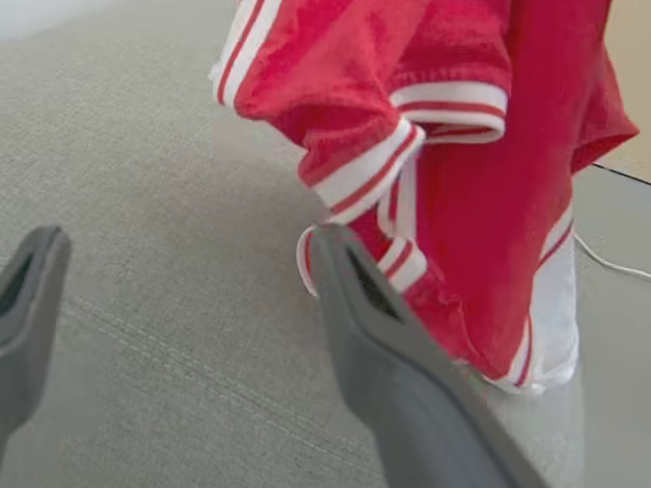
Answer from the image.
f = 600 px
(1) Of the two, point column 255, row 21 and point column 505, row 330, which is closest to the camera?
Solution: Point column 255, row 21 is nearer.
(2) Of the two, point column 634, row 314 and point column 597, row 62, which is closest to the camera?
Solution: Point column 597, row 62 is nearer.
(3) Of the two, point column 111, row 173 and point column 534, row 14, which is closest to the camera?
Solution: Point column 534, row 14 is nearer.
(4) What's the distance to point column 579, row 37 from the camera position?
Solution: 0.230 m.
(5) What is the distance between point column 111, row 173 and point column 505, row 330, measured point to point?
Solution: Roughly 0.240 m.
